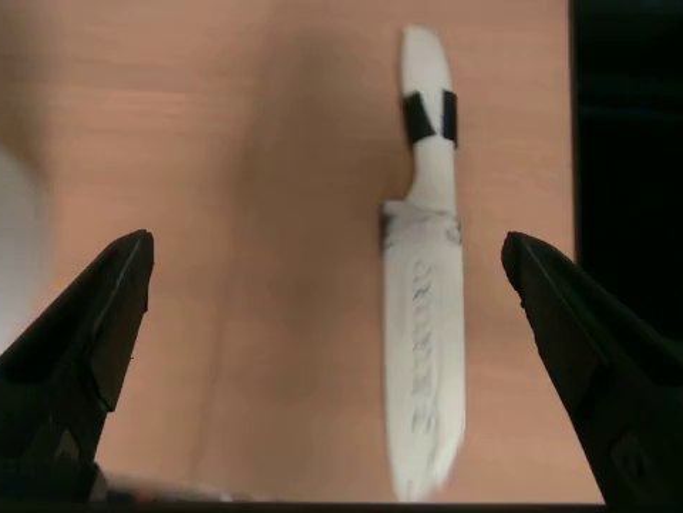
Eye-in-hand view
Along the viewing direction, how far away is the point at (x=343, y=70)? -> 0.308 meters
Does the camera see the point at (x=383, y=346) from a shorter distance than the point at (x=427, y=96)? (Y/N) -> Y
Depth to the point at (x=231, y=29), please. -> 0.318 meters
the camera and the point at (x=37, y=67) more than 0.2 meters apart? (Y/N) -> Y
